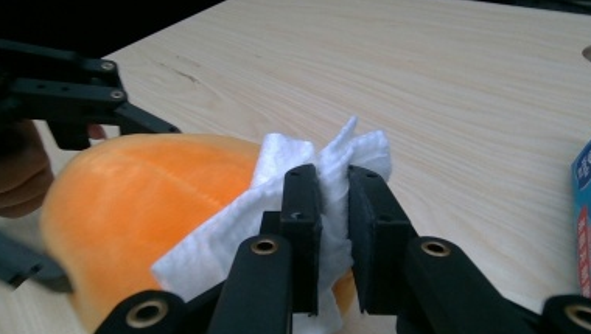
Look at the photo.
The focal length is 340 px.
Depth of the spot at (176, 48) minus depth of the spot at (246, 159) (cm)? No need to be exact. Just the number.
35
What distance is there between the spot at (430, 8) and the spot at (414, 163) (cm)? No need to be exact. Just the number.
30
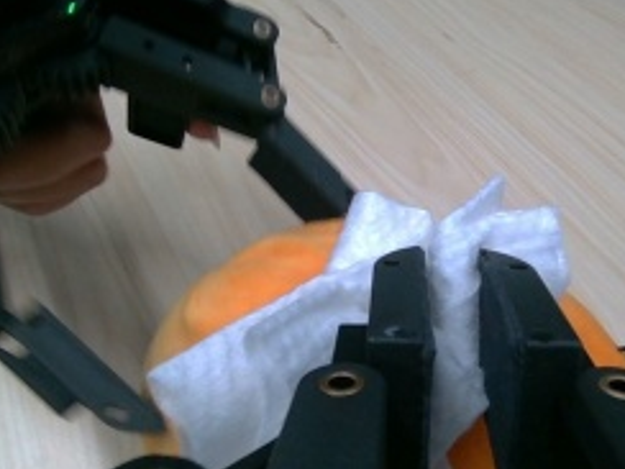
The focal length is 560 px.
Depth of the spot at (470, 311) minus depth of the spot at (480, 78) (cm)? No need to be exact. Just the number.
-27
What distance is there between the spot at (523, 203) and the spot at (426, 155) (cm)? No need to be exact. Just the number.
6
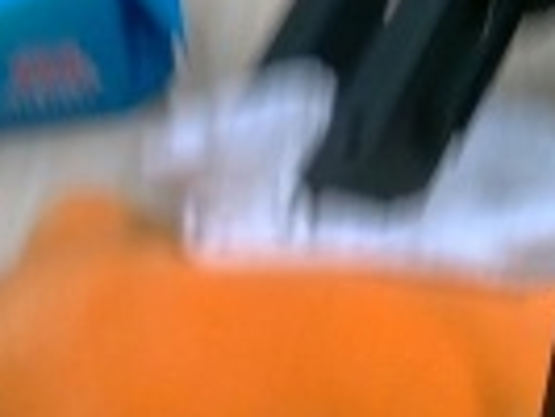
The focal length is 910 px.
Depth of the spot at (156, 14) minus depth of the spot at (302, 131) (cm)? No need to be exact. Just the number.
14
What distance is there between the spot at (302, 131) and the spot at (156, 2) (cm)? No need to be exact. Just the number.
16
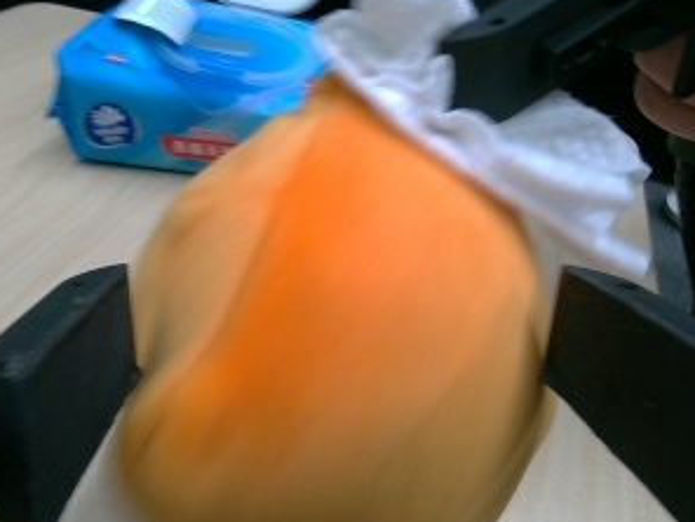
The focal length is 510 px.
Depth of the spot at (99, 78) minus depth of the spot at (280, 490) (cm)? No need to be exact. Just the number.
20
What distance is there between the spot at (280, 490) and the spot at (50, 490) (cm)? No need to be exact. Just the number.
3
